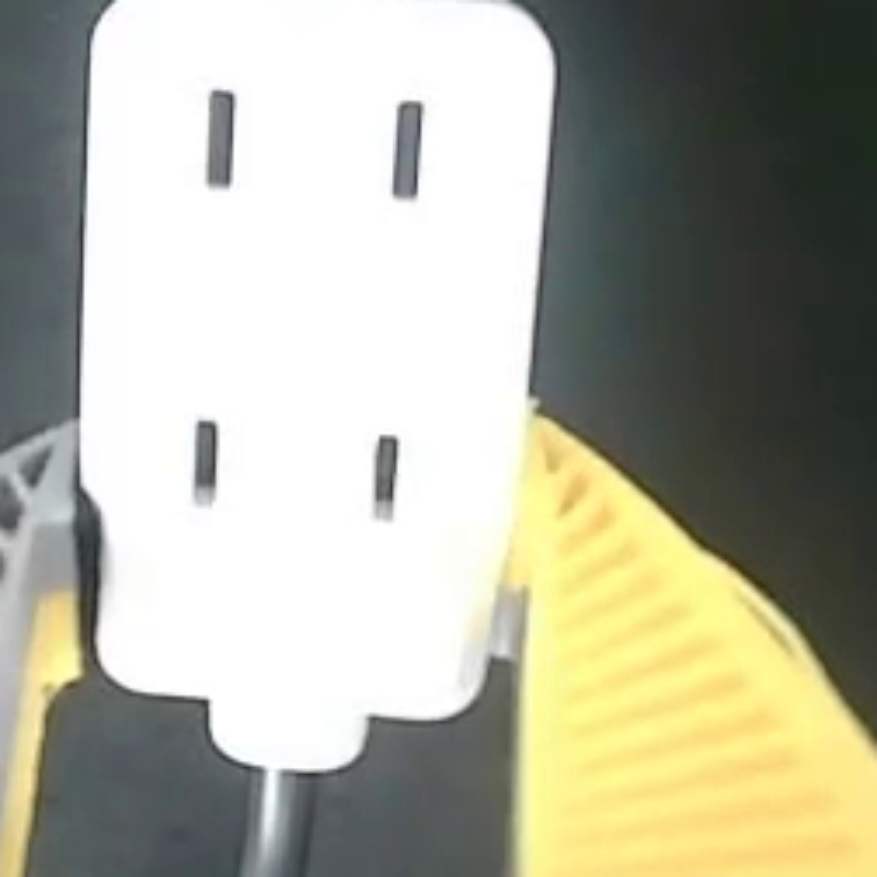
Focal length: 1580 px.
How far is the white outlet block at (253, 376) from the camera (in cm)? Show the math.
Actual size: about 3.4 cm
Opposite edges: (82, 369), (527, 388)
Apparent size = sqrt((527 - 82)^2 + (388 - 369)^2) = 445 px
Distance = focal length * actual size / apparent size = 1580 * 3.4 / 445 = 12.1 cm
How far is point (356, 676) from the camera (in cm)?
12.3
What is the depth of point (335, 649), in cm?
12.3
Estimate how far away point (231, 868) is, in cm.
19.4
